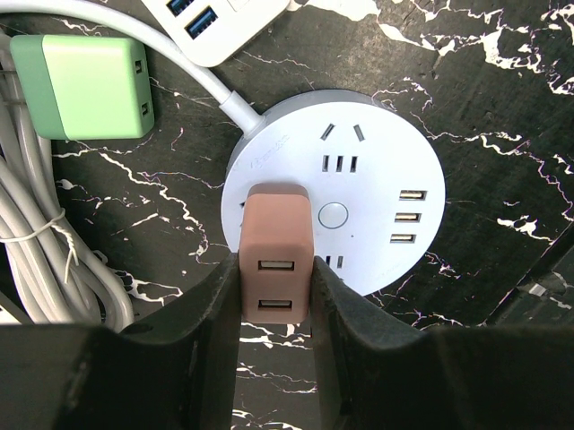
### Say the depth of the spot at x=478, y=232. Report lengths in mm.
About 211 mm.

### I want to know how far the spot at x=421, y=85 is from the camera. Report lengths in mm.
About 169 mm.

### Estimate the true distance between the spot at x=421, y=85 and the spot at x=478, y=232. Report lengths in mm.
About 99 mm.

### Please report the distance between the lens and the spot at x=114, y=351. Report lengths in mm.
About 33 mm.

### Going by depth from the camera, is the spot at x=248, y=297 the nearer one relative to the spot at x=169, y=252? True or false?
True.

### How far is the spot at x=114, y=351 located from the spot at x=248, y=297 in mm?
About 63 mm.

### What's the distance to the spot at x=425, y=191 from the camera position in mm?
About 165 mm.

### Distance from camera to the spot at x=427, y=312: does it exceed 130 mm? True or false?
True.

